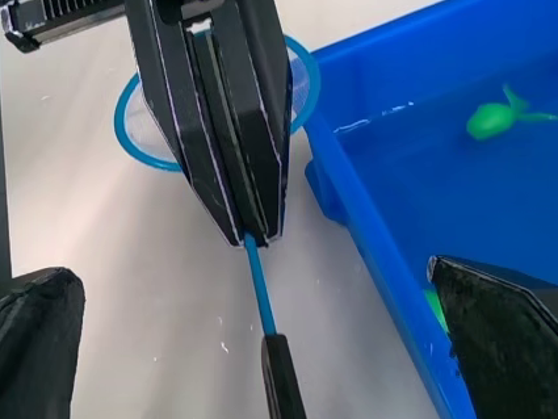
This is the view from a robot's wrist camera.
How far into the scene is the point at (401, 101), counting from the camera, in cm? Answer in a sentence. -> In this image, the depth of the point at (401, 101) is roughly 28.8 cm.
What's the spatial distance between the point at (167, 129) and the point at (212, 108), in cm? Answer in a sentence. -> Measured in 3D, the distance from the point at (167, 129) to the point at (212, 108) is 1.2 cm.
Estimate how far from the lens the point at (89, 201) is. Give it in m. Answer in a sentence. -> The range from the camera to the point at (89, 201) is 0.354 m.
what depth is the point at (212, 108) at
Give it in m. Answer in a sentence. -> The distance between the lens and the point at (212, 108) is 0.122 m.
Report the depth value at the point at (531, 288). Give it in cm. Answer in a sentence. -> The depth of the point at (531, 288) is 7.6 cm.
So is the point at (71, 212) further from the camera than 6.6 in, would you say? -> yep
